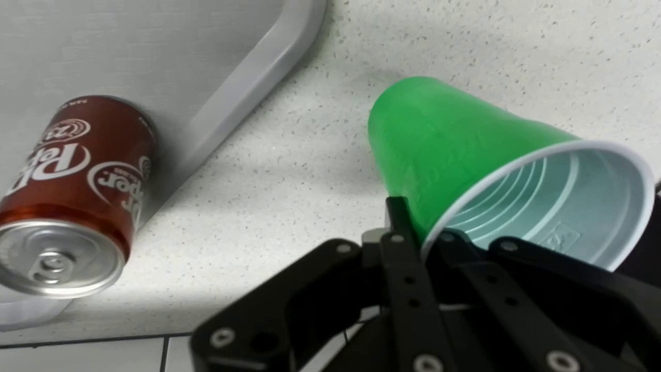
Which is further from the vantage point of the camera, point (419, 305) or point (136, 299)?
point (136, 299)

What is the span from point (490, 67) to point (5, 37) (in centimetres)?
29.4

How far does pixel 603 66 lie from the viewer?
0.951ft

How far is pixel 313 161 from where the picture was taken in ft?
0.973

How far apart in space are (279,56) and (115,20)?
0.088 meters

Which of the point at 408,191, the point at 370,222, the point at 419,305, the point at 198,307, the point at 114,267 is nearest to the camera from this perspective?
the point at 419,305

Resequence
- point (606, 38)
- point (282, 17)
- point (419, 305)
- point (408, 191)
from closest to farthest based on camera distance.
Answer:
point (419, 305) → point (408, 191) → point (282, 17) → point (606, 38)

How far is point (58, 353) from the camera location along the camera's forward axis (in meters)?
0.376

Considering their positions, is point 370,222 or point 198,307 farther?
point 198,307

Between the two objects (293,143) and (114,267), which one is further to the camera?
(293,143)

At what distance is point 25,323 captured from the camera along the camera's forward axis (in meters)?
0.328

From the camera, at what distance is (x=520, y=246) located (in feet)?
0.393

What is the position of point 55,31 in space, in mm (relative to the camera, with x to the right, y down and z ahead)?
(-147, -80, 200)

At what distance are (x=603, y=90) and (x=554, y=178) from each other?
191 millimetres

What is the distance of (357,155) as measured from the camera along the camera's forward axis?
30.1cm

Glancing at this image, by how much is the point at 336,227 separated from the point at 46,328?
0.297 m

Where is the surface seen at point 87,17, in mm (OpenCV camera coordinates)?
(-130, -86, 199)

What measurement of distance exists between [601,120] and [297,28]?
279 millimetres

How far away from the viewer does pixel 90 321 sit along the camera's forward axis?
369 millimetres

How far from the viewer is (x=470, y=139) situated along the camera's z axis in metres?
0.141

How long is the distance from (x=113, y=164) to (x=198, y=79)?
7.4cm

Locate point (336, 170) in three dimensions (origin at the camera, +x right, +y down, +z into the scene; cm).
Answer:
(0.2, -0.9, 30.7)

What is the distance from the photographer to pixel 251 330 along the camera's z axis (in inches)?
3.36
